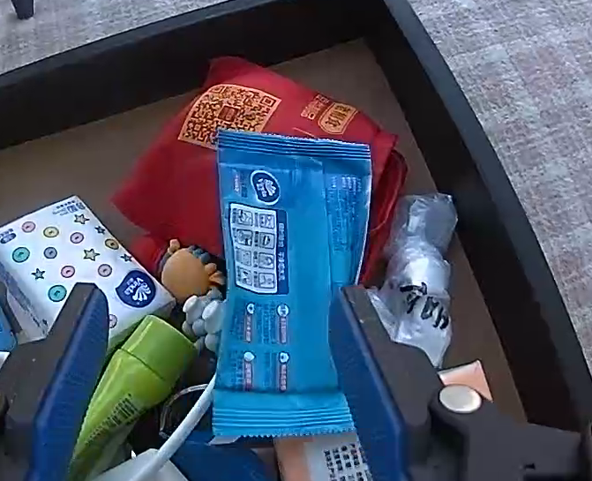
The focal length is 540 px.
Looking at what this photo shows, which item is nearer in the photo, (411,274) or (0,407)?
(0,407)

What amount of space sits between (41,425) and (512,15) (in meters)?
0.331

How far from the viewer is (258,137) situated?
0.198 metres

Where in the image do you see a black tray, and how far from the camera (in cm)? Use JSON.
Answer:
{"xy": [119, 60], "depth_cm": 24.8}

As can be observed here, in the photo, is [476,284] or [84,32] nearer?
[476,284]

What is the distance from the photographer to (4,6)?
1.027ft

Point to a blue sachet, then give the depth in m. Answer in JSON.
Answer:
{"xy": [287, 282], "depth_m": 0.190}

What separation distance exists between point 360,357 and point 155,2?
0.287m

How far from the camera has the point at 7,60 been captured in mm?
298

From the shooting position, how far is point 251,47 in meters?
0.270

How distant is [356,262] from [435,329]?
0.145 ft

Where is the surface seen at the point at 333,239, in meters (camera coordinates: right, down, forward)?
(0.014, 0.000, 0.199)

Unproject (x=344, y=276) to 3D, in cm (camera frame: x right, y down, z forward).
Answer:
(1.8, 1.3, 19.7)

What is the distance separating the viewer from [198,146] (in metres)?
0.227

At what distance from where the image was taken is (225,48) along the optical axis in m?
0.265

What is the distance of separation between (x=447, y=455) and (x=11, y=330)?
8.79 inches

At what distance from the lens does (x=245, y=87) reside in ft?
0.777

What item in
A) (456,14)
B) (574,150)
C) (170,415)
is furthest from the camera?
(456,14)

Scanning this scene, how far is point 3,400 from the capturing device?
74mm
